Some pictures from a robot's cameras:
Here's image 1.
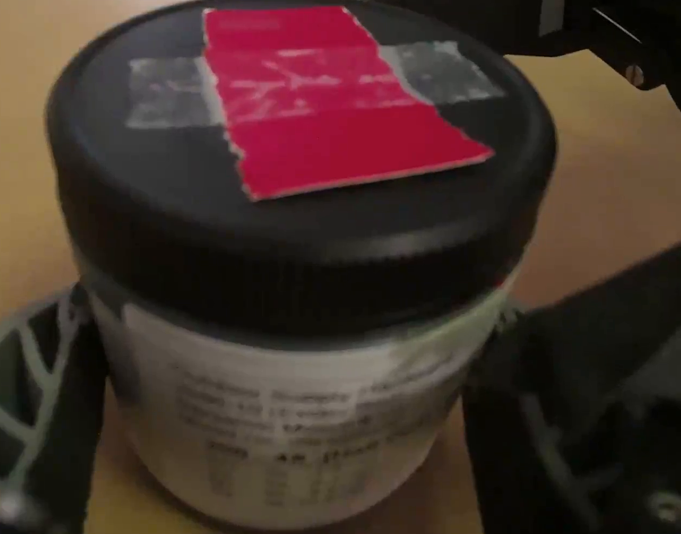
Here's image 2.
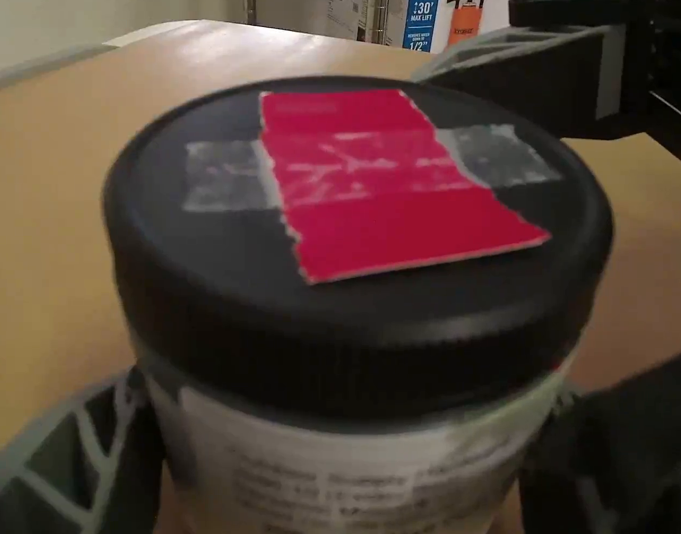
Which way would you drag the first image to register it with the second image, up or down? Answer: Down.
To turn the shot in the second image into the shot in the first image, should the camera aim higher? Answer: No.
